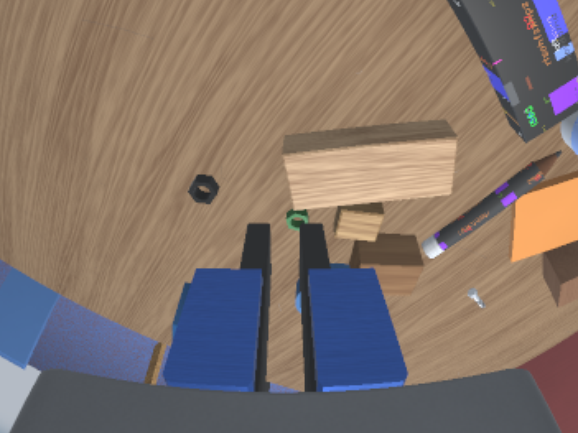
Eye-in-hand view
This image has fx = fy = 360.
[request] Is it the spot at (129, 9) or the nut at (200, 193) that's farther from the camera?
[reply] the nut at (200, 193)
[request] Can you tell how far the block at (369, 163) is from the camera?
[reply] around 214 mm
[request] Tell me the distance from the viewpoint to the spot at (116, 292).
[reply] around 369 mm
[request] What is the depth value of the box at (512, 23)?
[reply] around 148 mm
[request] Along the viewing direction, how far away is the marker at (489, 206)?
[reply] around 246 mm
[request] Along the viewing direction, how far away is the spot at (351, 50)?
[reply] around 193 mm
